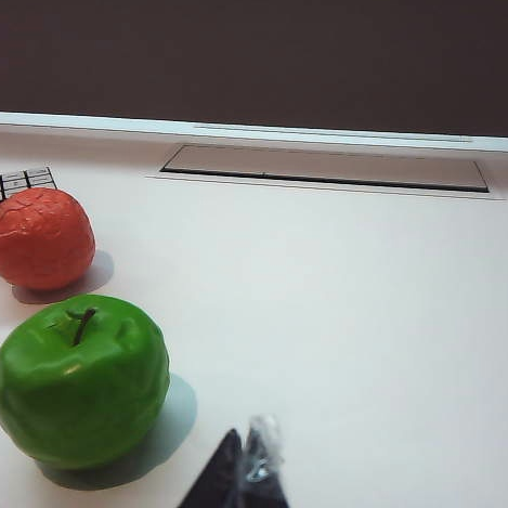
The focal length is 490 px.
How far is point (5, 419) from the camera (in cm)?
21.7
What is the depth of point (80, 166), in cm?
59.0
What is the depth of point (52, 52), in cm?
64.3
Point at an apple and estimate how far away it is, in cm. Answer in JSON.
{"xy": [80, 378], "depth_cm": 21.4}
